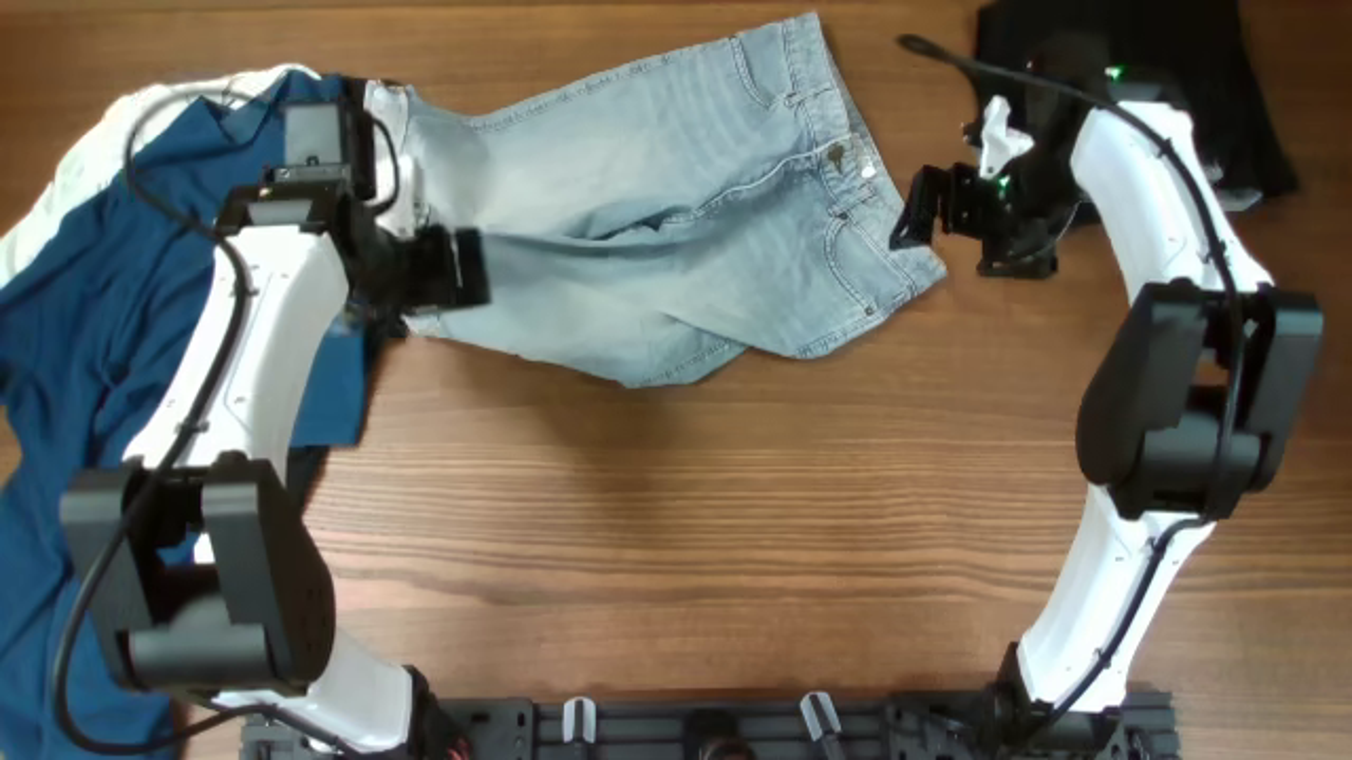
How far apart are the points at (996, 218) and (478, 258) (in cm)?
42.5
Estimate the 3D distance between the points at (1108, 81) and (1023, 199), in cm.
12.4
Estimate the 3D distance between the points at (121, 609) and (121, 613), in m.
0.002
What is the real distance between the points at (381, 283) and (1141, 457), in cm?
51.2
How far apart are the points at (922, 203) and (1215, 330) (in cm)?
32.7
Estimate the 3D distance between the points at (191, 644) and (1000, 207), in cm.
65.2
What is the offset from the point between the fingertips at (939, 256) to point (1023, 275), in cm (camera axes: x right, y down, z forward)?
6.1, 2.4, -5.2
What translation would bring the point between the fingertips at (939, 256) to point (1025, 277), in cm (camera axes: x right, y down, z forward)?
6.2, 2.6, -5.6
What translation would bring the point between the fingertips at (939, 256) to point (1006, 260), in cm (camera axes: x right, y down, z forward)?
3.6, 1.4, -8.3
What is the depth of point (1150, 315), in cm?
50.3
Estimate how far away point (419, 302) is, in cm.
75.7
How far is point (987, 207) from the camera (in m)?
0.801
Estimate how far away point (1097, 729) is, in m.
0.676
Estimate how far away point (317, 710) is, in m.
0.555
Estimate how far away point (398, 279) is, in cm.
72.0
